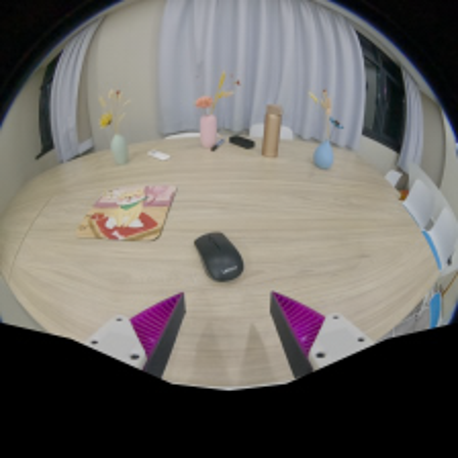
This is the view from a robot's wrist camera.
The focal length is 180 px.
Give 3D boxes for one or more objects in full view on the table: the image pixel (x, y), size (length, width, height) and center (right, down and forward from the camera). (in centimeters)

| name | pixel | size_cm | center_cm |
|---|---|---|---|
| black computer mouse | [219, 258] | [9.2, 5.4, 3.2] | [-2.0, 4.7, 29.2] |

